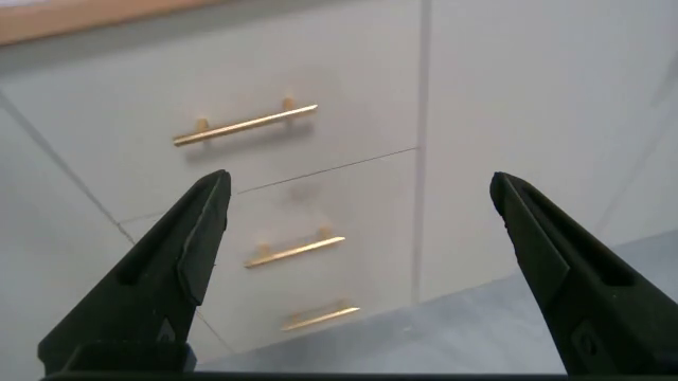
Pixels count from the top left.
Which is nearer to the camera, would you say: point (x=39, y=312) or point (x=126, y=131)? Answer: point (x=126, y=131)
what is distance of point (x=256, y=108) to the camera
Answer in centimeters. Leave out the unit. Answer: 39.5
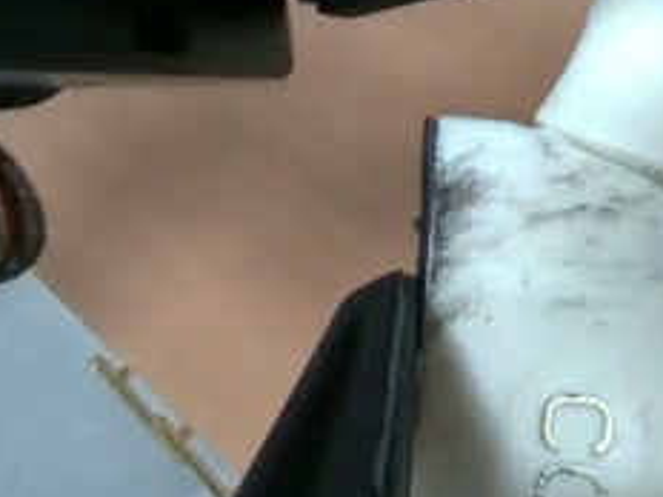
Which is nearer to the camera, would you say: point (x=498, y=38) or point (x=404, y=412)? Answer: point (x=404, y=412)
what is distance of point (x=498, y=135) to the camera
Answer in centimeters. Leave out the unit. Answer: 12.6
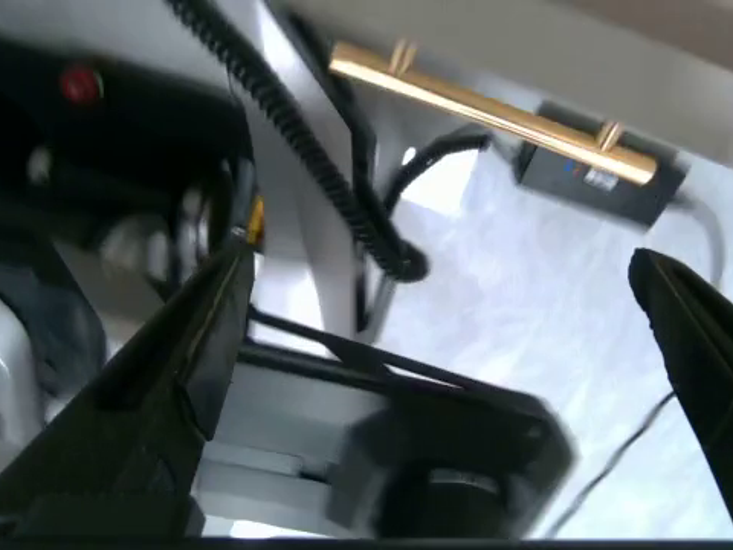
Which is nearer to the camera, would you say: point (x=274, y=283) or point (x=136, y=71)? Answer: point (x=136, y=71)
what is distance of point (x=240, y=29) to the camera
Answer in centimeters. Leave out the unit. Answer: 35.1
